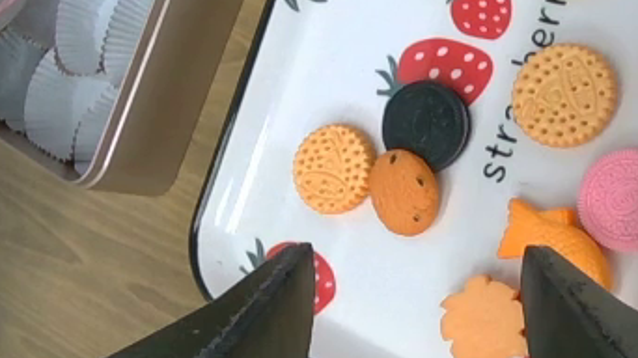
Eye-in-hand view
(1) Swinging the camera to the left, is the cookies lost from view later or earlier than the middle of the current shot?
1: earlier 2: later
Solution: 1
(2) If the gripper visits the cookies and then comes home, is the homeward part of the trip rightward as seen from the wrist camera?
1: no 2: yes
Solution: 1
